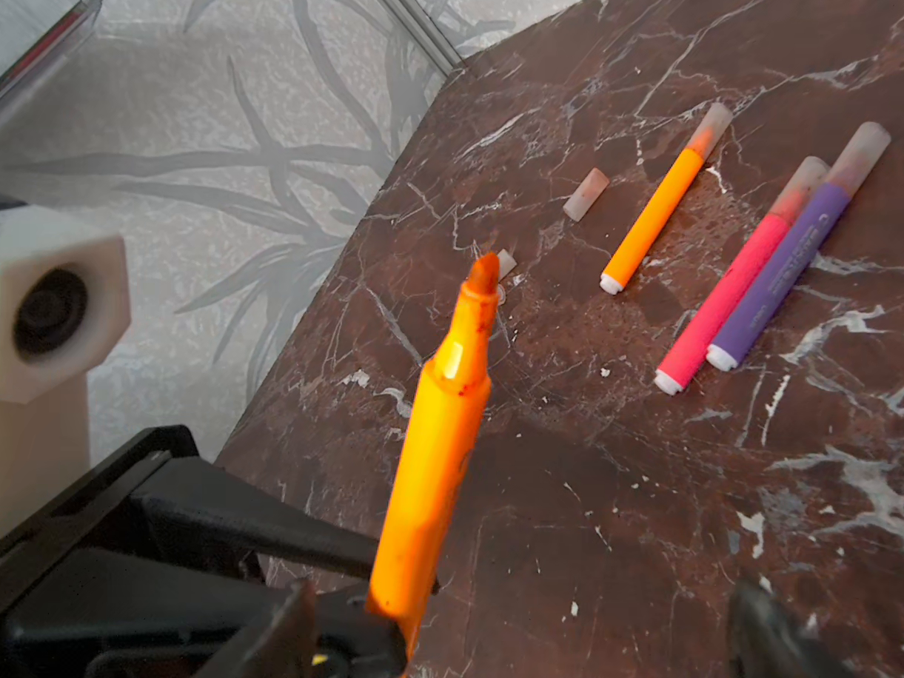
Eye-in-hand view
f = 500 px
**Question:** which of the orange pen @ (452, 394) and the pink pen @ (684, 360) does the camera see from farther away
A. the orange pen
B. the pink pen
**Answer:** B

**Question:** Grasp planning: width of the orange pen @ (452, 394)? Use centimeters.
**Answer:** 1.4 centimeters.

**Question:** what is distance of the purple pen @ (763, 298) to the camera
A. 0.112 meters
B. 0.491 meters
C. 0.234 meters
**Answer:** C

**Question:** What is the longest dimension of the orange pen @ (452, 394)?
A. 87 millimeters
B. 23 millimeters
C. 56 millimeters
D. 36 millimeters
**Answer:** A

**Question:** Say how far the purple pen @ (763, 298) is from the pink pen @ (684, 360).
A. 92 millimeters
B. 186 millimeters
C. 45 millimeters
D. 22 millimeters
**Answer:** C

